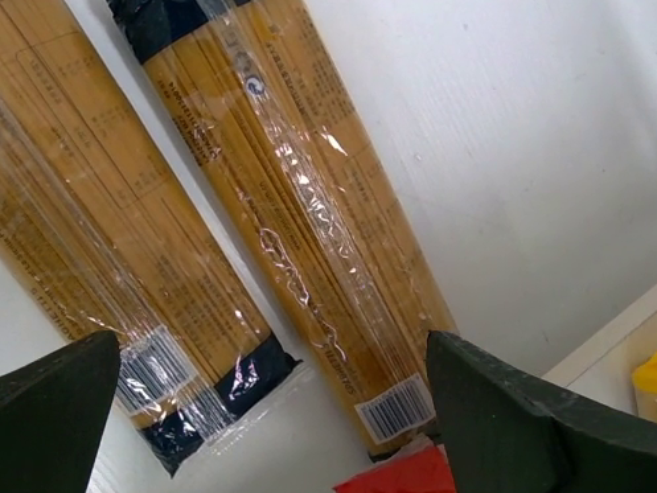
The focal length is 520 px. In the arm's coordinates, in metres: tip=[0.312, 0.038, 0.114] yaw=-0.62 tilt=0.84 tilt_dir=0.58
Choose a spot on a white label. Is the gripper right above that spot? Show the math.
White label: at (405, 409)
Going straight down, the gripper lands at: (206, 303)
Gap right in the image: about 0.101 m
Gap up in the image: about -0.061 m
Image right, in the arm's axes = (cos(yaw), sin(yaw)) = (cos(-0.62), sin(-0.62)) = (0.814, -0.581)
Image up, in the arm's axes = (-sin(yaw), cos(yaw)) = (0.581, 0.814)
Move = gap right * image right + gap up * image up = 0.101 * (0.814, -0.581) + (-0.061) * (0.581, 0.814) = (0.047, -0.108) m
New position = tip + move = (0.312, 0.038) + (0.047, -0.108) = (0.359, -0.070) m
Distance to move = sqrt(0.047^2 + (-0.108)^2) = 0.118 m
Lined up (within 0.02 m)? 0.118 >= 0.02, so no
